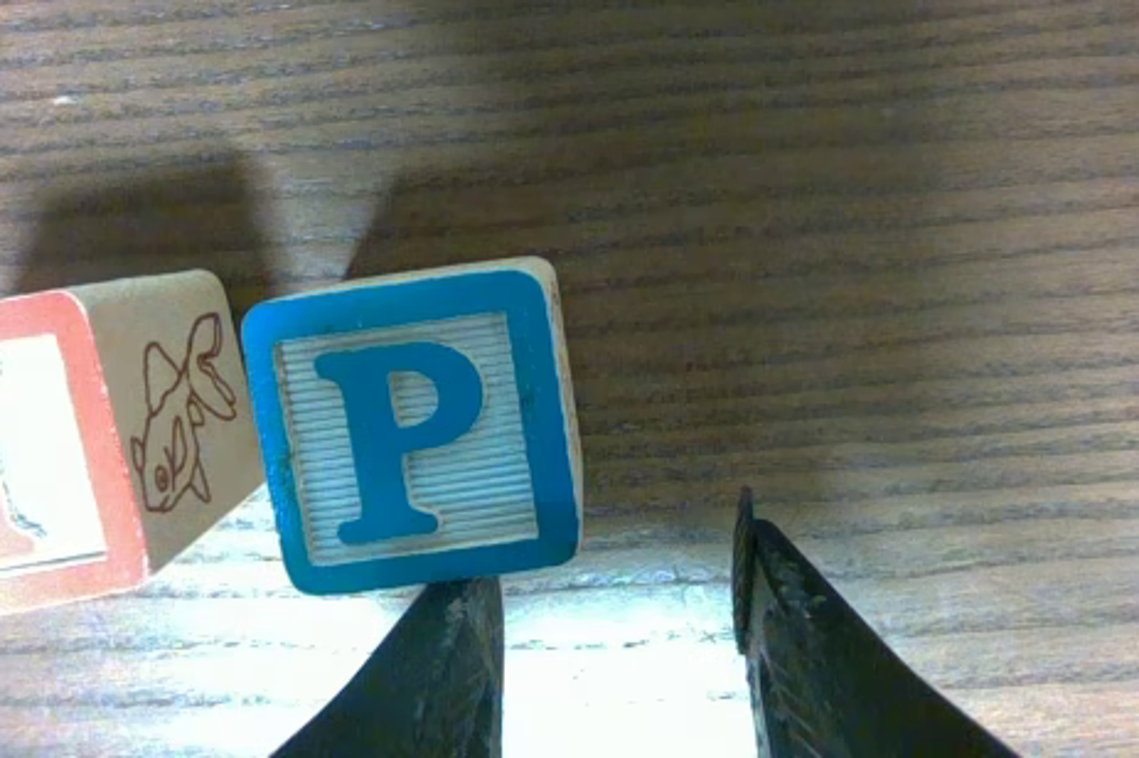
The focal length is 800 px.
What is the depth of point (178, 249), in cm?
10.5
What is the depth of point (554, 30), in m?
0.103
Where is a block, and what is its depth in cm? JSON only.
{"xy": [407, 365], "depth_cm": 7.6}
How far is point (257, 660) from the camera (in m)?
0.111
